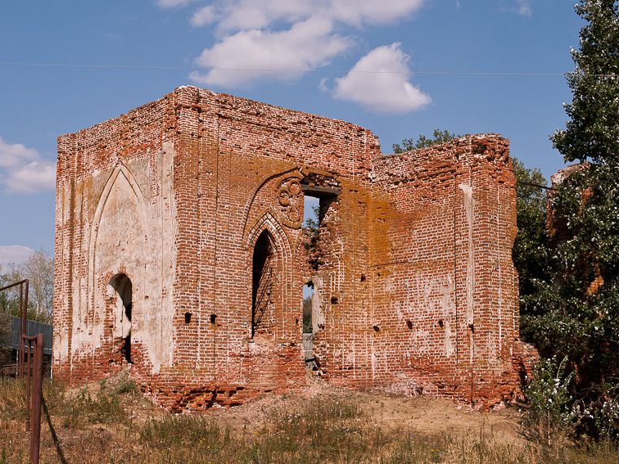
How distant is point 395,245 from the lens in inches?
678

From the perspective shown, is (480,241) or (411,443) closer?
(411,443)

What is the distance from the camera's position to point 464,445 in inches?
516

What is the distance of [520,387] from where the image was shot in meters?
15.4

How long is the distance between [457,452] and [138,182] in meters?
7.92

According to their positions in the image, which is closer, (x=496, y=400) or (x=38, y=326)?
(x=496, y=400)

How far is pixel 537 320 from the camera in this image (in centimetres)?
1445

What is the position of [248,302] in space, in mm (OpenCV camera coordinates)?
(-1129, 1304, 16045)

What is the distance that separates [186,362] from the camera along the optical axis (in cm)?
1505

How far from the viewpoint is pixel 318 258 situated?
17405 mm

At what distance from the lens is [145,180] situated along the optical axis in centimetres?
1640

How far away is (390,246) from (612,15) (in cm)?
597

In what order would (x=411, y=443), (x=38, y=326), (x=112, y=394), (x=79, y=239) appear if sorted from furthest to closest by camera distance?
1. (x=38, y=326)
2. (x=79, y=239)
3. (x=112, y=394)
4. (x=411, y=443)

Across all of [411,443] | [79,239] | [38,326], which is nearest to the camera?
[411,443]

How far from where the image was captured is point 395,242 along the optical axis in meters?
17.2

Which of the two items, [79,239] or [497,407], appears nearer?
[497,407]

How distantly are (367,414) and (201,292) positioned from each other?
362 cm

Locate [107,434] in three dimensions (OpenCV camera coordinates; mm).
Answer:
(-3088, 3095, 13286)

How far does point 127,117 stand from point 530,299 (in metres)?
8.40

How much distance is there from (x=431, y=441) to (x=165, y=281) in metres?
5.49

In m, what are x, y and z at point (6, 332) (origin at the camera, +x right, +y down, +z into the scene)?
(-10.14, 3.37, 29.07)

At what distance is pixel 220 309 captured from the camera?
1559 cm

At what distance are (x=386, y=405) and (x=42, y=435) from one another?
6.15 m
